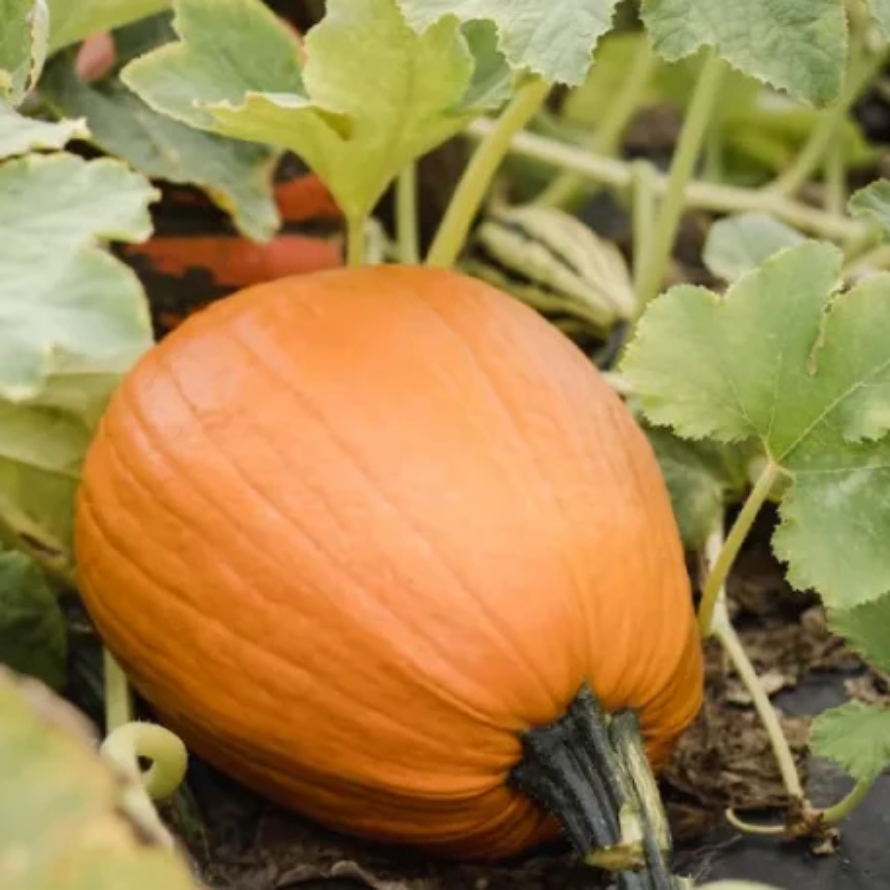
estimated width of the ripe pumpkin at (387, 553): 222 mm
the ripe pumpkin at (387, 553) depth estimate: 974 mm
